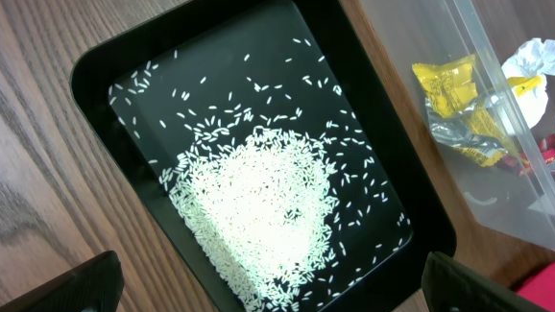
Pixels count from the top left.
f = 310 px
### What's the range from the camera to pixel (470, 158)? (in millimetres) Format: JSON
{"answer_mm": 270}

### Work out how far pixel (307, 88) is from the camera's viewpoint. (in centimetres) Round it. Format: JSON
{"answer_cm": 26}

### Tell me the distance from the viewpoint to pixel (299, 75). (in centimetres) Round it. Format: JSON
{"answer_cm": 26}

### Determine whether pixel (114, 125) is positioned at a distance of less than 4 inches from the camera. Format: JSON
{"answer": false}

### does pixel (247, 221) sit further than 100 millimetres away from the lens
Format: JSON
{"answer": true}

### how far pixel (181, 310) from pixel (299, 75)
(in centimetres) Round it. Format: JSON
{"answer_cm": 21}

